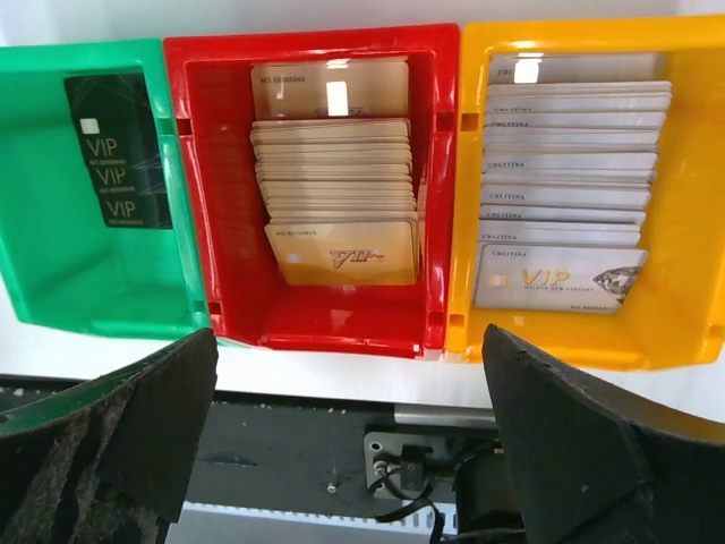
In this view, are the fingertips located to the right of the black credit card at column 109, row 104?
yes
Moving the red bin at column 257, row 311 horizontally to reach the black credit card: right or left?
left
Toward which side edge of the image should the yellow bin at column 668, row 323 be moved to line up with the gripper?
left
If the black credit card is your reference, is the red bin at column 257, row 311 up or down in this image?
down
